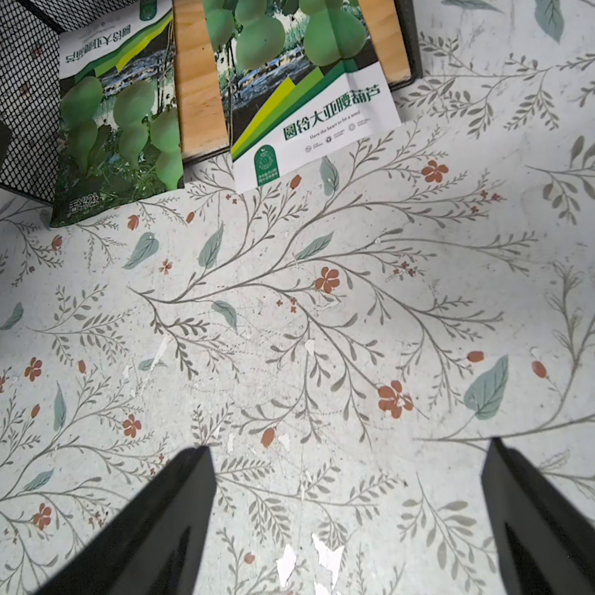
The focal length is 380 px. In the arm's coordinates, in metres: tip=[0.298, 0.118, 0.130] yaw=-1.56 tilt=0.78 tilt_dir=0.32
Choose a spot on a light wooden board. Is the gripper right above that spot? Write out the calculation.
Light wooden board: pixel (204, 136)
Going straight down, the gripper lands at: (417, 414)
Offset right in the image ≈ -0.145 m
Offset up in the image ≈ 0.173 m
Image right, in the arm's axes = (cos(yaw), sin(yaw)) = (cos(-1.56), sin(-1.56)) = (0.011, -1.000)
Image up, in the arm's axes = (-sin(yaw), cos(yaw)) = (1.000, 0.011)
Move = offset right × image right + offset up × image up = -0.145 × (0.011, -1.000) + 0.173 × (1.000, 0.011) = (0.171, 0.147) m
Goal = tip + move = (0.298, 0.118) + (0.171, 0.147) = (0.469, 0.265) m
Length of the move = √(0.171² + 0.147²) = 0.225 m
Lined up (within 0.02 m)? 0.225 ≥ 0.02, so no
